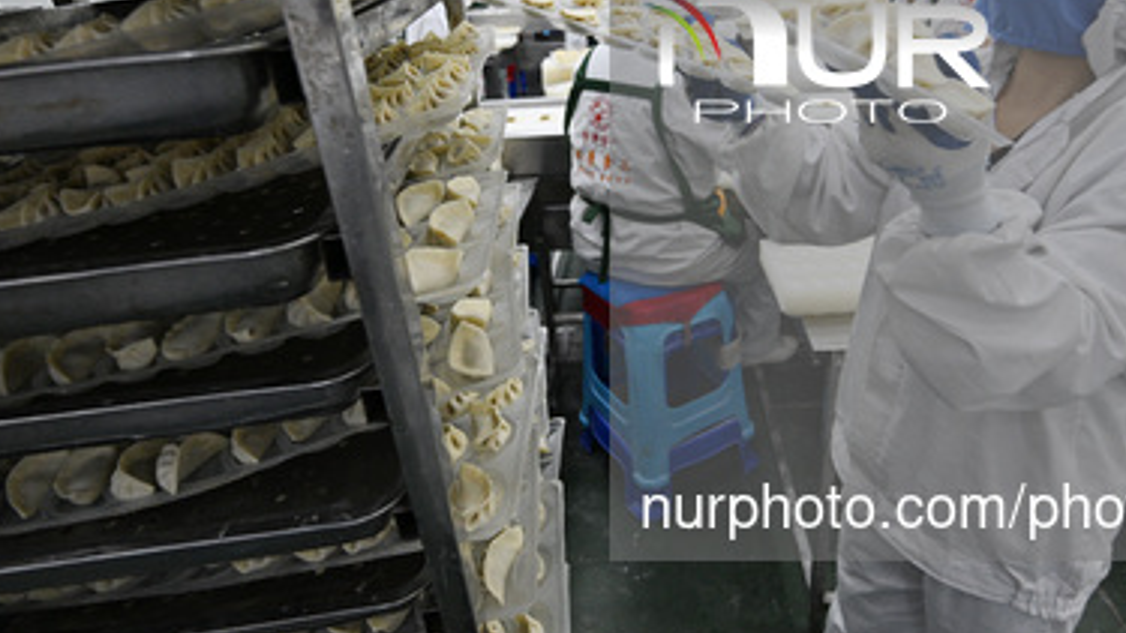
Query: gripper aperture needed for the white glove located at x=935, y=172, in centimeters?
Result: 8.2 centimeters.
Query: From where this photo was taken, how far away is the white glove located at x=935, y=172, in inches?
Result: 28.9 inches.
